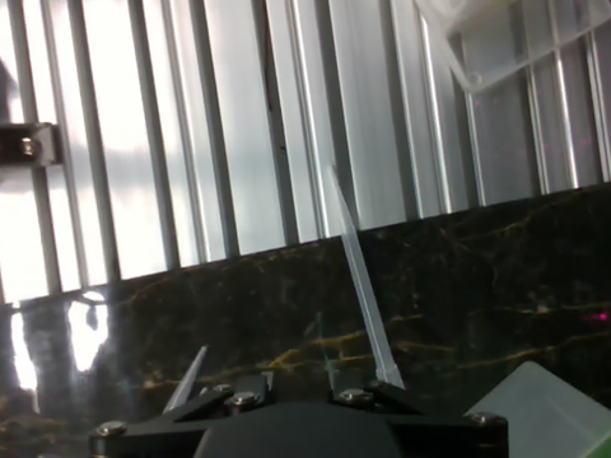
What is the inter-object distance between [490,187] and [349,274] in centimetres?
10.6

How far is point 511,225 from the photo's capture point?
36.5cm

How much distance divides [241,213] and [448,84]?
0.514 ft

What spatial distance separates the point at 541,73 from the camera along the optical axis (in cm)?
36.3

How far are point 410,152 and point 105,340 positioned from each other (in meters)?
0.234

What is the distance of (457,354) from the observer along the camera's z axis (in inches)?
14.49

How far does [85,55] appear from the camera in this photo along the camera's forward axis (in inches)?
14.94

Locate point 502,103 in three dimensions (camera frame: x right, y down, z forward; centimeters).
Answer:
(12.5, -8.0, 36.4)

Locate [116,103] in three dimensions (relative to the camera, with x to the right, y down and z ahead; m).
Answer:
(-0.124, -0.082, 0.378)

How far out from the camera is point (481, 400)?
1.201 feet

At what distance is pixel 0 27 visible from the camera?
0.382m

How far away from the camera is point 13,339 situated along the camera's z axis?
1.260 ft

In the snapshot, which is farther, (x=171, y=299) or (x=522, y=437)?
(x=171, y=299)

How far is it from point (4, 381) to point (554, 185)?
14.93 inches

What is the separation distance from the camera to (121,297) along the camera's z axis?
37.9 cm

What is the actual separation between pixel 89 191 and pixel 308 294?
159mm

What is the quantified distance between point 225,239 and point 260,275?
3.2 cm

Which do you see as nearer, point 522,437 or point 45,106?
point 522,437

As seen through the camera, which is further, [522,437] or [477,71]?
[477,71]

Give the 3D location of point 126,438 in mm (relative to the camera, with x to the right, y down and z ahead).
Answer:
(-36, 42, 116)

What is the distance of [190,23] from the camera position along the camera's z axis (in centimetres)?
37.5
